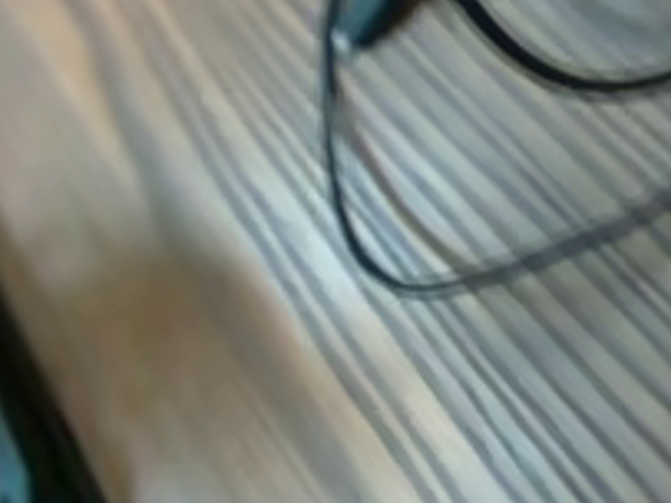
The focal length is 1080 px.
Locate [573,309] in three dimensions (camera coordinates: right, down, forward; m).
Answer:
(0.057, 0.013, 0.253)

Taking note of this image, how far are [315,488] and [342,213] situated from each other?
7.8 centimetres

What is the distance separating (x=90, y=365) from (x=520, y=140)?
19.9 centimetres

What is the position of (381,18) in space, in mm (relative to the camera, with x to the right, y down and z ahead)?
(13, -65, 296)

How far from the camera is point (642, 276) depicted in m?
0.240

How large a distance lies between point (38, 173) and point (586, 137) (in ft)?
0.823

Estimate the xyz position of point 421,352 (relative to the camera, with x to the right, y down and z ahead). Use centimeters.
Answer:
(2.3, 2.6, 28.6)

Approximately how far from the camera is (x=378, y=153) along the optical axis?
0.299 m

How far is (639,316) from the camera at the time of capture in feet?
0.789

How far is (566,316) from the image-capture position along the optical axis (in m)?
0.254

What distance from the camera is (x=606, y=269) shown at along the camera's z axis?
0.246 meters

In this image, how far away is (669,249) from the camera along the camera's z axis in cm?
23.5

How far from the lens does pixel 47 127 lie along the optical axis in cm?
42.5

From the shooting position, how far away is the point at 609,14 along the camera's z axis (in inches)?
9.74

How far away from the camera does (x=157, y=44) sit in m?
0.377

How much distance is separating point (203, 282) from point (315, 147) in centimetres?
6.4

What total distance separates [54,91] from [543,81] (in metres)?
0.229
